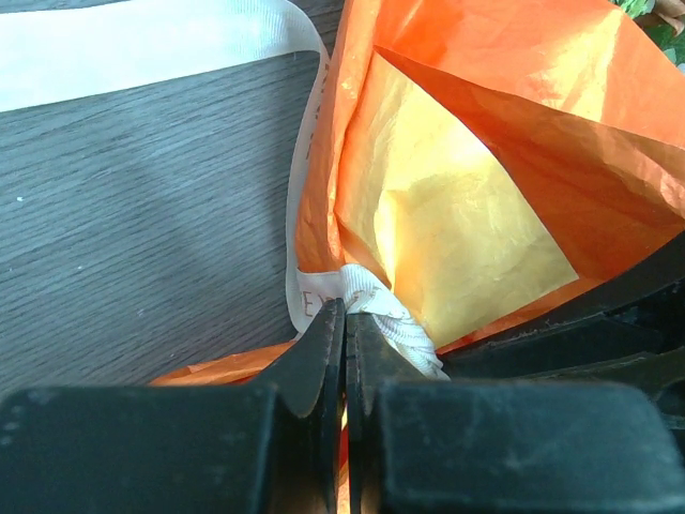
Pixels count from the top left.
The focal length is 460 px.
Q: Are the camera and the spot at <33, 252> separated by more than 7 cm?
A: Yes
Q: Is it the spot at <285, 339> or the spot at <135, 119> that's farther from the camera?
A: The spot at <285, 339>
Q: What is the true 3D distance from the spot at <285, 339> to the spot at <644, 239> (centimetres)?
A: 13.6 cm
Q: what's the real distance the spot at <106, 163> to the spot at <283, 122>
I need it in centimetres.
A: 6.5 cm
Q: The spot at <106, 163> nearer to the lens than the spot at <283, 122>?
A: Yes
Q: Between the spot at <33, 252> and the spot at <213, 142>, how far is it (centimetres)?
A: 6.7 cm
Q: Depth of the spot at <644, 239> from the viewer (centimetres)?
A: 15.4 cm
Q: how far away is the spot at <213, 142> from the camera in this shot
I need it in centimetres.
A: 16.7 cm
